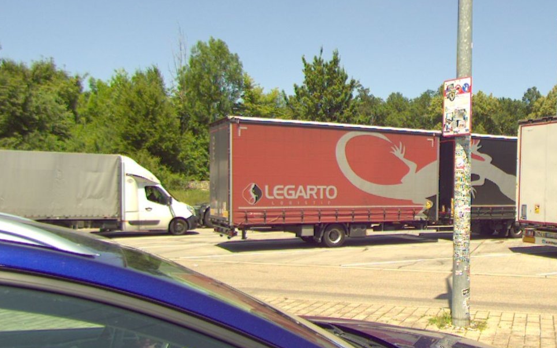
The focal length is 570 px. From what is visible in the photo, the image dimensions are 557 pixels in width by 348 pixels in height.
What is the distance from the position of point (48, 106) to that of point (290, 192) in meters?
30.6

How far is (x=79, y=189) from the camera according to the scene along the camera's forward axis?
23382 millimetres

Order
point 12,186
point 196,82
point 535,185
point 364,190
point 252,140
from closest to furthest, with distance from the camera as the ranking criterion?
point 535,185
point 252,140
point 364,190
point 12,186
point 196,82

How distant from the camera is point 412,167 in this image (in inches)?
796

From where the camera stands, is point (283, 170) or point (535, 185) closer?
point (535, 185)

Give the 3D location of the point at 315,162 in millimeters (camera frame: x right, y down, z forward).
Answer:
(1263, -358, 18888)

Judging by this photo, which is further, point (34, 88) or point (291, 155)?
point (34, 88)

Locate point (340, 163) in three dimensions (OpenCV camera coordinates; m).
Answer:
(2.10, -0.33, 19.19)

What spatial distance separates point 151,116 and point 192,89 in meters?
4.62

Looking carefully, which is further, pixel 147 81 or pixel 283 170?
pixel 147 81

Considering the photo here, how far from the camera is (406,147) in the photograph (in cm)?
2008

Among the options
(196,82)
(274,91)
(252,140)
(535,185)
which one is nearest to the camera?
(535,185)

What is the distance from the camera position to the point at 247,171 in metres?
18.1

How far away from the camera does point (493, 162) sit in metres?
21.4

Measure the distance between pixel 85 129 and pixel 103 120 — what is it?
2.41 metres

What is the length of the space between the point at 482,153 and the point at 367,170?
5.17 m

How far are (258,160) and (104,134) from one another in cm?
2587

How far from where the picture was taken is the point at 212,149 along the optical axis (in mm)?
19414

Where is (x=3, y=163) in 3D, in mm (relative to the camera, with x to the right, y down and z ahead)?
(-9580, -276, 22670)

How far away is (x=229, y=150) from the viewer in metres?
18.0

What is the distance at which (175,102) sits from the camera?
46.6m

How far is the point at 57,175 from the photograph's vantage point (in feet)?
76.0

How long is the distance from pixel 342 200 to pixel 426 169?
355 centimetres
